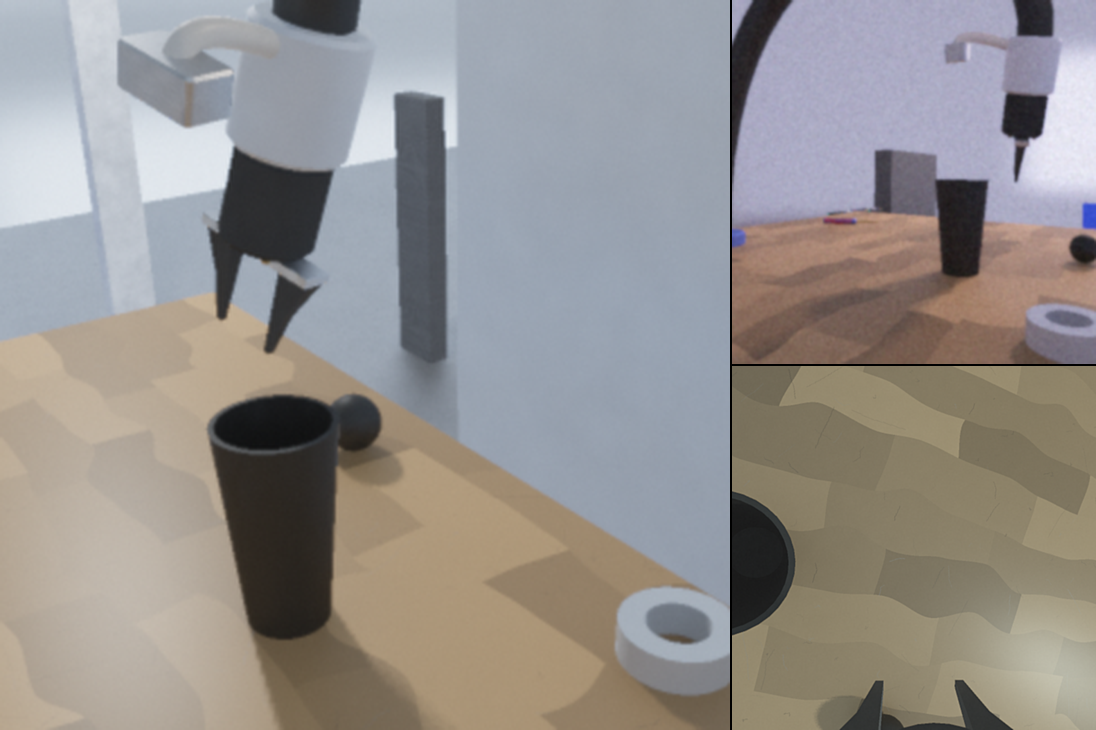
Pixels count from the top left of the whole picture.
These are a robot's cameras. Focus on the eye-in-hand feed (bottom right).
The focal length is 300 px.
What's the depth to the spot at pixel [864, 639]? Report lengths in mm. 268
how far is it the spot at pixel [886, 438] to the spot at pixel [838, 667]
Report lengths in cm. 20.5
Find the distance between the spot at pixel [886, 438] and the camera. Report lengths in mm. 270
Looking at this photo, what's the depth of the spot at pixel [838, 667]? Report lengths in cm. 26.1
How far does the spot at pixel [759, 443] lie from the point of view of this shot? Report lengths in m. 0.235
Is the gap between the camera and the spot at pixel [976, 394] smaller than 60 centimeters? yes
